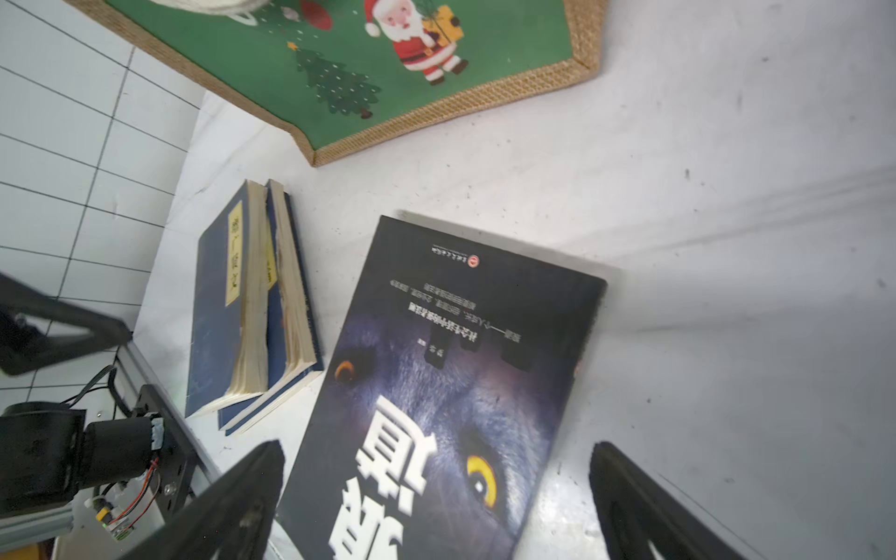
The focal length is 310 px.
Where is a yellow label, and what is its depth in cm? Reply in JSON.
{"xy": [234, 218], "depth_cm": 30.3}
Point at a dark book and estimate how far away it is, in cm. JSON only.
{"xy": [424, 451], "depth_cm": 16.8}
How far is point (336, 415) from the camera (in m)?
0.21
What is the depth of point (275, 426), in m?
0.27
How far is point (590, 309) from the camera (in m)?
0.14
